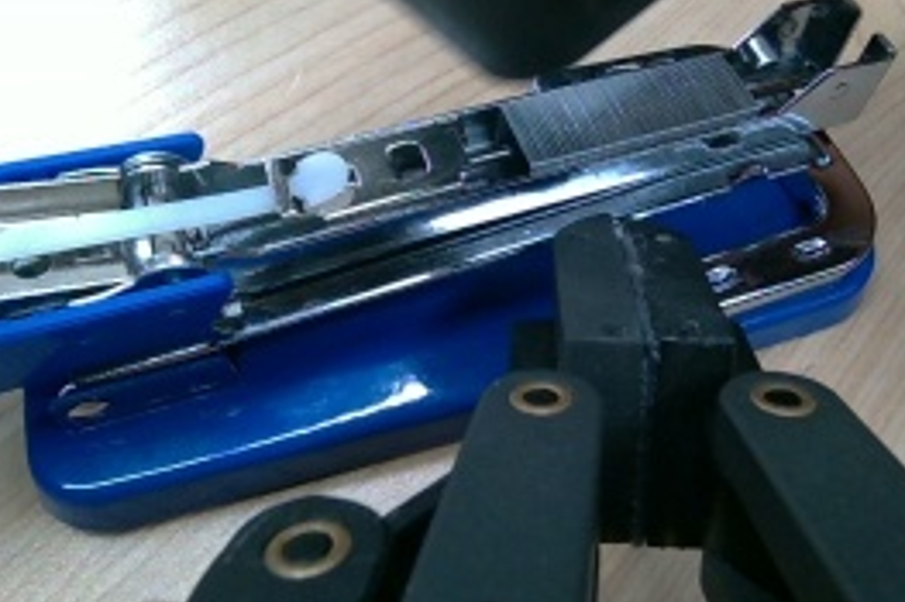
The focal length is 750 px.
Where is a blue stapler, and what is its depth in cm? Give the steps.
Pixel: (242, 318)
Edge pixels: (332, 143), (394, 454)
Size in pixels = √((394 − 332)² + (454 − 143)²) = 317 px
Real size ≈ 4.4 cm
Depth = focal length × real size / size in pixels = 750 × 4.4 / 317 = 10.4 cm
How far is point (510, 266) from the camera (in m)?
0.106
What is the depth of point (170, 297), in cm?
8.4
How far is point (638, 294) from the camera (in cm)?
6.9
